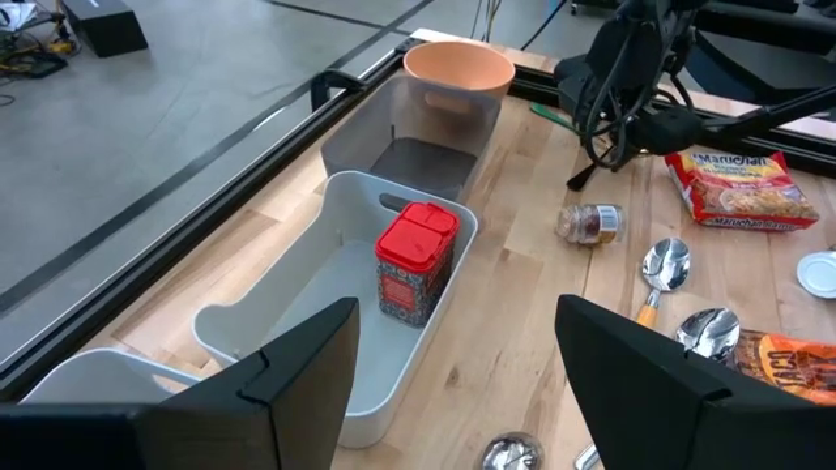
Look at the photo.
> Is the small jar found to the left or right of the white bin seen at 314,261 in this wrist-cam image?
right
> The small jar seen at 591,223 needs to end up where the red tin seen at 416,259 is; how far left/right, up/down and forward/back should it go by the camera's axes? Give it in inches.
6.9 inches to the left / 1.2 inches down / 4.8 inches back
